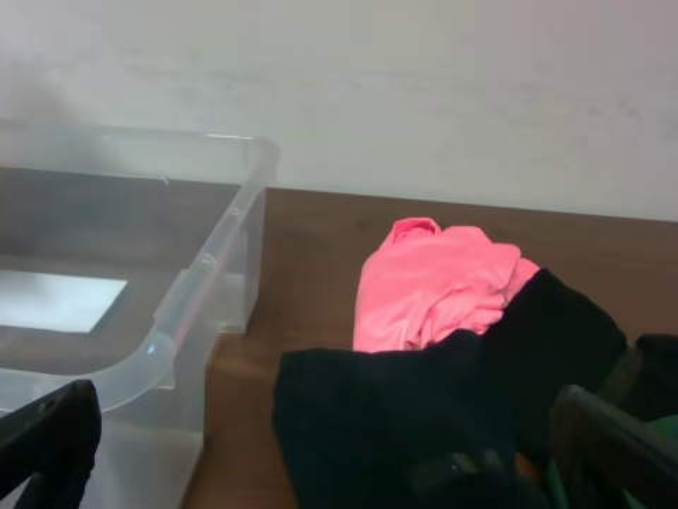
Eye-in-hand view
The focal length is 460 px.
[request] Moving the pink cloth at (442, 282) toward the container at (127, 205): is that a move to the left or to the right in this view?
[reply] left
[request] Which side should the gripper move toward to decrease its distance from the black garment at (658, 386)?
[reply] right
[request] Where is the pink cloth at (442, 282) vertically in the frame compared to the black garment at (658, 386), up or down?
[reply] up
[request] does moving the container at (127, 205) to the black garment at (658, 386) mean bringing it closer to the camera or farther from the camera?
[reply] closer
